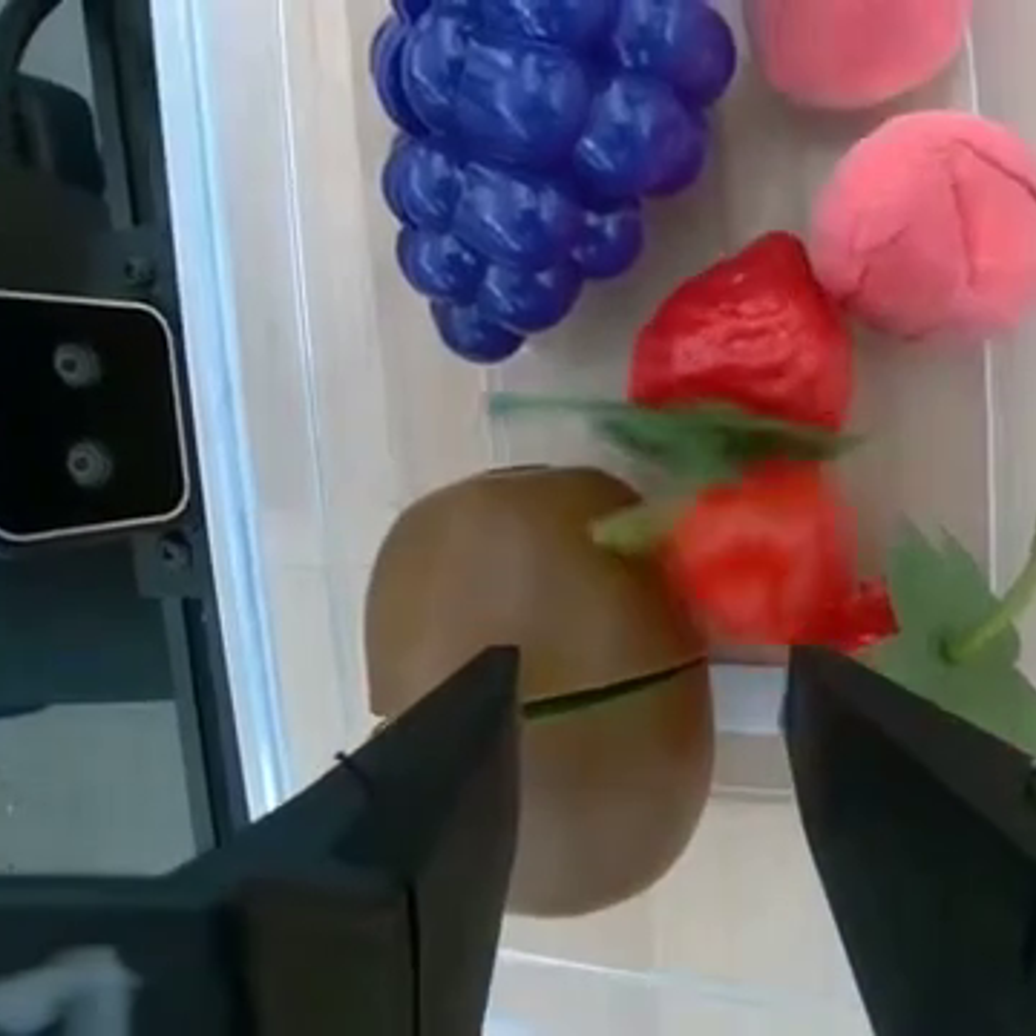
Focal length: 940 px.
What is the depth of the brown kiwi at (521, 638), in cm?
13.2
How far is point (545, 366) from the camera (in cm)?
16.5
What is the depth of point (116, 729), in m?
1.278
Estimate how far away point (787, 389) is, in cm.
12.3
